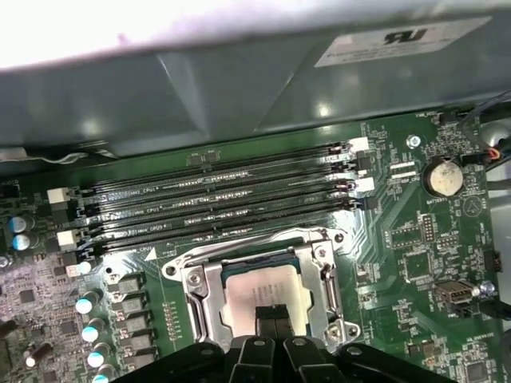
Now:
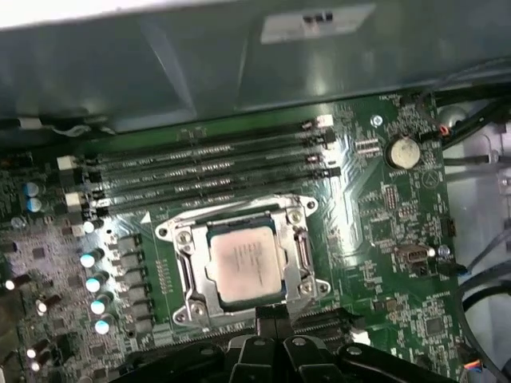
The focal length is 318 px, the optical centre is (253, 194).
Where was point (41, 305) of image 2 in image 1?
[28, 359]
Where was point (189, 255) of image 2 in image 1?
[201, 298]
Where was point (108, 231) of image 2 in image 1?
[108, 270]
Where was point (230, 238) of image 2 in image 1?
[248, 278]
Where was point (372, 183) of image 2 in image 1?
[407, 212]
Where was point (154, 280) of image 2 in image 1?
[161, 325]
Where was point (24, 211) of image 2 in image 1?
[10, 249]
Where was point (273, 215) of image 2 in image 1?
[297, 251]
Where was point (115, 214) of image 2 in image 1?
[115, 251]
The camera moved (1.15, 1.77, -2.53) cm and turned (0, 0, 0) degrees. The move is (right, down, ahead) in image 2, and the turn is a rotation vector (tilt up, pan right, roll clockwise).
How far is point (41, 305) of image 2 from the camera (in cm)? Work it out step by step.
Match in image 1: (28, 359)
Lens distortion: small
Without the rotation = (28, 359) rotated by (0, 0, 0) degrees = (28, 359)
Shift in y = 359 - 305 = 54 px
Pixels from centre = 359 - 194 = 165 px
Depth = (focal length * move down - pixels from centre * move ahead) / shift = (318 * 1.77 - 165 * (-2.53)) / 54 = (562.86 - (-417.45)) / 54 = 980.31 / 54 = 18.2 cm
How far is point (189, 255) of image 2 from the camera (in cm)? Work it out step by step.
Match in image 1: (201, 298)
Lens distortion: small
Without the rotation = (201, 298) rotated by (0, 0, 0) degrees = (201, 298)
Shift in y = 298 - 255 = 43 px
Pixels from centre = 298 - 194 = 104 px
Depth = (focal length * move down - pixels from centre * move ahead) / shift = (318 * 1.77 - 104 * (-2.53)) / 43 = (562.86 - (-263.12)) / 43 = 825.98 / 43 = 19.2 cm
